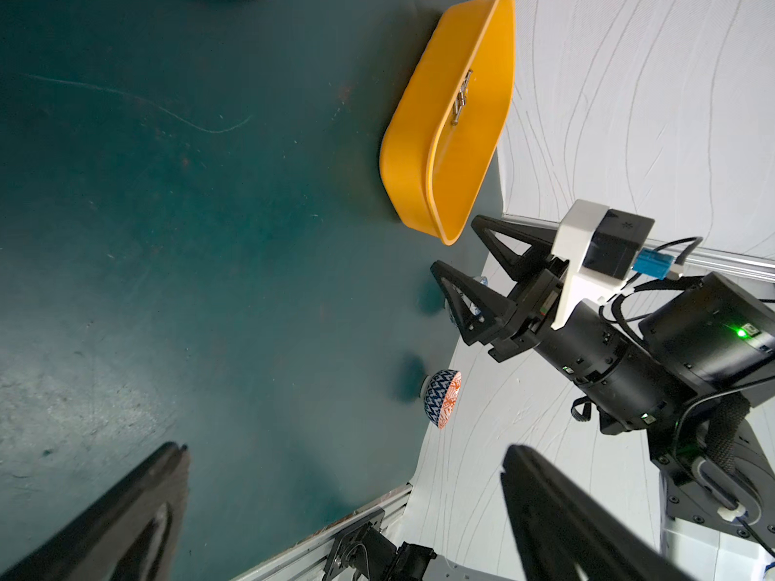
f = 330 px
The lateral move that lines the hand up with the yellow storage box near <418, 170> is 0.064 m right.
To be level with the yellow storage box near <418, 170>, the gripper must still advance 0.241 m.
